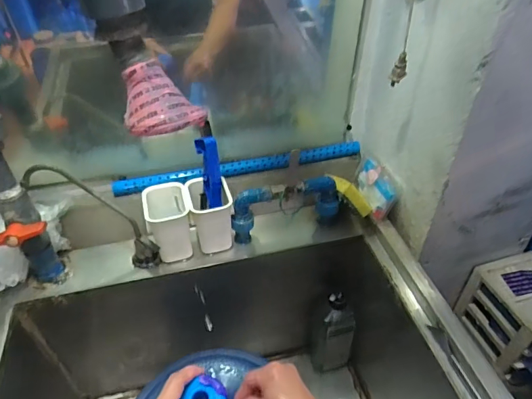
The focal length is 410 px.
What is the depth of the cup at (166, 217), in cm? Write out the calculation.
Endpoints: (159, 184), (178, 261)
Physical span ≈ 13.7 cm
Span in the image = √((178 - 159)² + (261 - 184)²) = 79 px
Distance = focal length · physical span / span in the image = 410 · 13.7 / 79 = 71.1 cm
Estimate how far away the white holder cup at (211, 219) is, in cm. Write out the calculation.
Endpoints: (200, 177), (221, 252)
Physical span ≈ 13.9 cm
Span in the image = √((221 - 200)² + (252 - 177)²) = 78 px
Distance = focal length · physical span / span in the image = 410 · 13.9 / 78 = 73.1 cm
